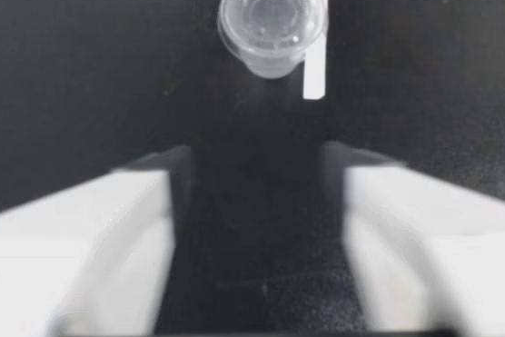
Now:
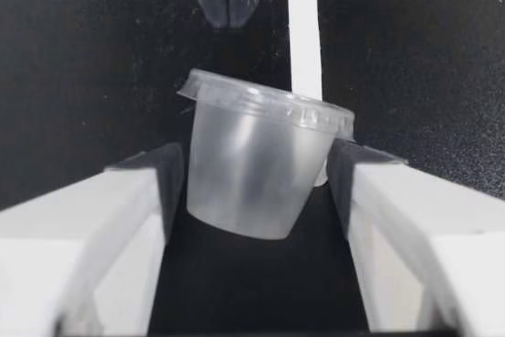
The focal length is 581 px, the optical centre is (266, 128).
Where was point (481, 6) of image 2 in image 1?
[431, 1]
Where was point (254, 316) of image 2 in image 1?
[270, 166]
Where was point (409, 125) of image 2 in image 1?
[377, 67]
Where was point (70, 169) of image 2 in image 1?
[160, 71]
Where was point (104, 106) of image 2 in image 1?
[185, 36]
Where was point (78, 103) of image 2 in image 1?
[168, 33]
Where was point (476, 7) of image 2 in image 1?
[428, 2]
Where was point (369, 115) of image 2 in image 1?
[353, 59]
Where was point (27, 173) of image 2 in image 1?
[133, 71]
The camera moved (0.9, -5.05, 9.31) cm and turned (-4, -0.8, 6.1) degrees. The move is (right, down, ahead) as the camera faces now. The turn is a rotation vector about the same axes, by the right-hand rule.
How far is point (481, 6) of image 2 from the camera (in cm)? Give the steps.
In image 1: (431, 1)
Lens distortion: small
Corrected for the turn = (431, 1) rotated by (4, 0.8, -6.1) degrees = (426, -61)
Parallax in y = -61 - 6 = -67 px
Pixels from centre = -61 - 128 = -189 px
Depth = (focal length * move down - pixels from centre * move ahead) / parallax = (581 * (-5.05) - (-189) * 9.31) / (-67) = (-2934.05 - (-1759.59)) / (-67) = -1174.46 / (-67) = 17.5 cm
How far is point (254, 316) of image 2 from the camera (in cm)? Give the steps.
In image 1: (270, 166)
Lens distortion: small
Corrected for the turn = (270, 166) rotated by (4, 0.8, -6.1) degrees = (280, 124)
Parallax in y = 124 - 316 = -192 px
Pixels from centre = 124 - 128 = -4 px
Depth = (focal length * move down - pixels from centre * move ahead) / parallax = (581 * (-5.05) - (-4) * 9.31) / (-192) = (-2934.05 - (-37.24)) / (-192) = -2896.81 / (-192) = 15.1 cm
